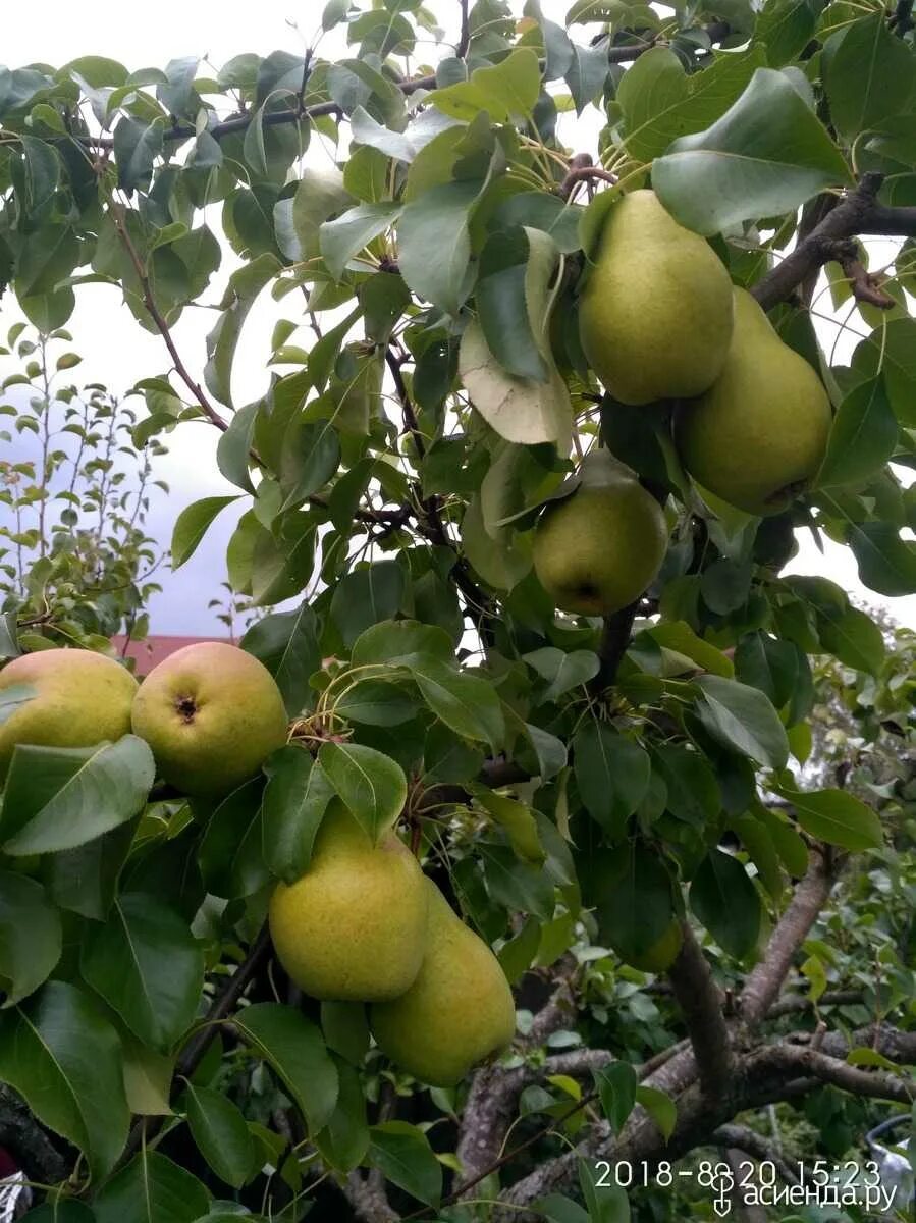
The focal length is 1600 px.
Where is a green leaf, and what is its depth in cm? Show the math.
Position in the image: (518, 349)
Edges: (520, 441), (523, 231)
Apparent size = √((523 − 520)² + (441 − 231)²) = 210 px
Physical size ≈ 9.4 cm
Distance = focal length × physical size ÷ apparent size = 1600 × 9.4 ÷ 210 = 71.6 cm
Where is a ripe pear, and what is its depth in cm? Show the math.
Position in the image: (756, 421)
Edges: (749, 294), (749, 512)
Apparent size = 512 − 294 = 218 px
Physical size ≈ 10.1 cm
Distance = focal length × physical size ÷ apparent size = 1600 × 10.1 ÷ 218 = 74.1 cm
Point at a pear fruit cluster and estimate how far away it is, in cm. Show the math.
Position in the image: (697, 366)
Edges: (612, 204), (774, 513)
Apparent size = √((774 − 612)² + (513 − 204)²) = 349 px
Physical size ≈ 15.6 cm
Distance = focal length × physical size ÷ apparent size = 1600 × 15.6 ÷ 349 = 71.5 cm
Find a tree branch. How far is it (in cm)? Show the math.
Position in the image: (702, 1016)
Edges: (682, 922), (722, 1099)
Apparent size = √((722 − 682)² + (1099 − 922)²) = 181 px
Physical size ≈ 13.3 cm
Distance = focal length × physical size ÷ apparent size = 1600 × 13.3 ÷ 181 = 117.6 cm
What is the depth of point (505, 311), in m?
0.71
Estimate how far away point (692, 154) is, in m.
0.67
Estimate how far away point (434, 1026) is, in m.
0.78
